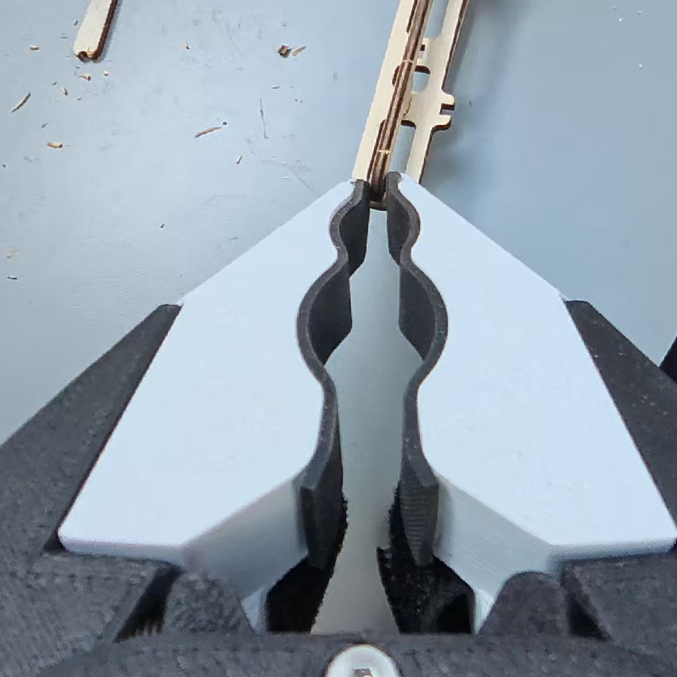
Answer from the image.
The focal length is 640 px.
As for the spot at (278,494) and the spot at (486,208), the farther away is the spot at (486,208).
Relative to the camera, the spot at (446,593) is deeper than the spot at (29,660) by 3.4 inches.
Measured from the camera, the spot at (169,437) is 3.1 inches away.
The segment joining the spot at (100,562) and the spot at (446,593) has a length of 3.9 inches.
